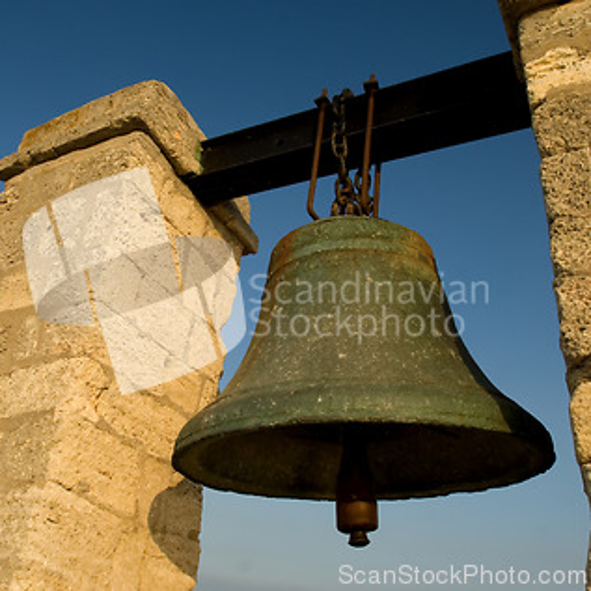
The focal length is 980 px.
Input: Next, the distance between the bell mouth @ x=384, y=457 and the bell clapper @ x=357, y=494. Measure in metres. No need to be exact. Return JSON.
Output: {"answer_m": 0.7}
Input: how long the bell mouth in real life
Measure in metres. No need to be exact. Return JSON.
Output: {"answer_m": 1.8}
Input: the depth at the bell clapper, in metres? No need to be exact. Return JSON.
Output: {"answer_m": 4.2}
